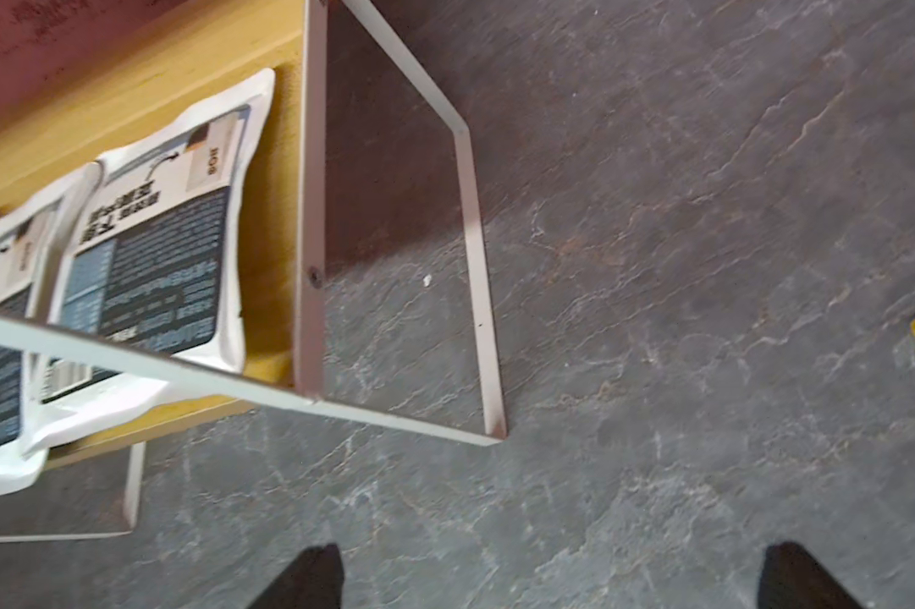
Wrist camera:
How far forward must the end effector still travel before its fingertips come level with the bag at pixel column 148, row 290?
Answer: 4.2 inches
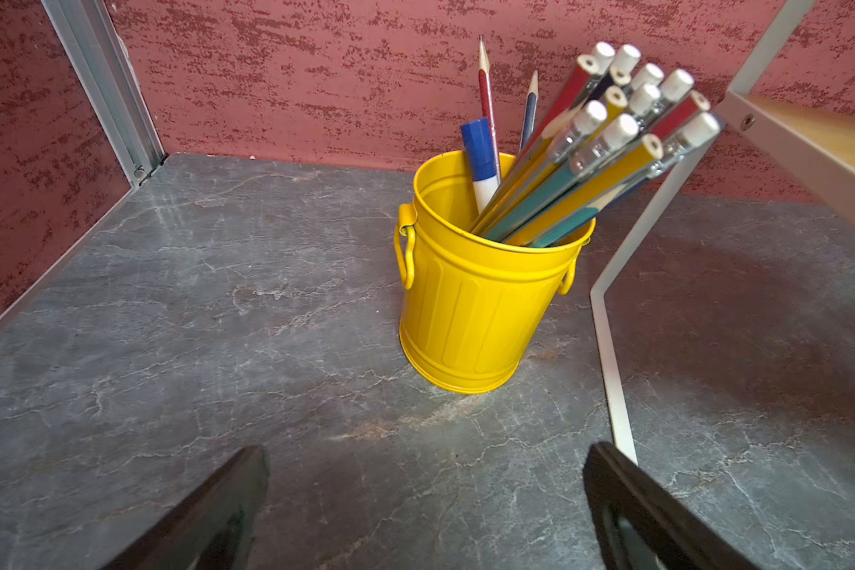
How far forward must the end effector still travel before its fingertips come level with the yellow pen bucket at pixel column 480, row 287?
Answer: 3.1 inches
